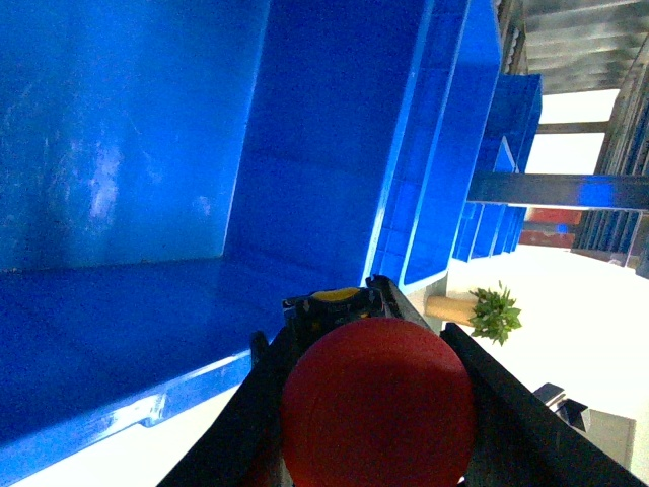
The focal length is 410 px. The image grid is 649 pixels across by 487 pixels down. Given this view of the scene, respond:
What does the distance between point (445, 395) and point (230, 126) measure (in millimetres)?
394

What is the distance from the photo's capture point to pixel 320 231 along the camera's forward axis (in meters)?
0.40

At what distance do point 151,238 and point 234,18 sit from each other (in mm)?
225

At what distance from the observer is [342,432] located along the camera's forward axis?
68mm

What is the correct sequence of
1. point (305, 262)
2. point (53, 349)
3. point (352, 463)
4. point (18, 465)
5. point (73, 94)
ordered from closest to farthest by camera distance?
point (352, 463) → point (18, 465) → point (53, 349) → point (73, 94) → point (305, 262)

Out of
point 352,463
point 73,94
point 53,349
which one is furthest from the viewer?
point 73,94

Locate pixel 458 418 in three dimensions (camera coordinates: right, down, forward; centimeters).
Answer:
(2.5, 3.1, 7.4)

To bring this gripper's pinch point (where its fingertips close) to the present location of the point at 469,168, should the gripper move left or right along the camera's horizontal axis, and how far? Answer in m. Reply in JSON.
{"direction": "right", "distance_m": 0.280}

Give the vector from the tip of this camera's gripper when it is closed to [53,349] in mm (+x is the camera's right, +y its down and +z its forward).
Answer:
(-144, 28, 98)

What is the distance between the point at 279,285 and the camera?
1.292 ft

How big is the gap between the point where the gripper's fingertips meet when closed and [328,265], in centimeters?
29.8

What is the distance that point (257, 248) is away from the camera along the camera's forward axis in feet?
1.43

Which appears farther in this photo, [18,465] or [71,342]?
[71,342]

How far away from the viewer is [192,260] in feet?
1.34

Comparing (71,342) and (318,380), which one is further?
(71,342)

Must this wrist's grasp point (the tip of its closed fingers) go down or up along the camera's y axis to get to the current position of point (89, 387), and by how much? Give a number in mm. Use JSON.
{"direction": "down", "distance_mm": 40}

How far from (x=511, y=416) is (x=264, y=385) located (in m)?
0.04

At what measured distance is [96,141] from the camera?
0.30m

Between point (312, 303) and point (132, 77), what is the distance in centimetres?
29.7

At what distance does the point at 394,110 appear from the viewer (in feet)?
1.20

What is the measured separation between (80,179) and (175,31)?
148mm

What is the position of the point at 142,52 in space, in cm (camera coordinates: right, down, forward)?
(-14.3, -15.6, 31.7)

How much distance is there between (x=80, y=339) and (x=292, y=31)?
34.8 cm

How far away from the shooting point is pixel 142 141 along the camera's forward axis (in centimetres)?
33.4

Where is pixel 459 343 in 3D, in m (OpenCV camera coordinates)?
(0.028, 0.019, 0.083)

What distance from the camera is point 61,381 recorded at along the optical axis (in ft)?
0.58

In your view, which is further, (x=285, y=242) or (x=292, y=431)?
(x=285, y=242)
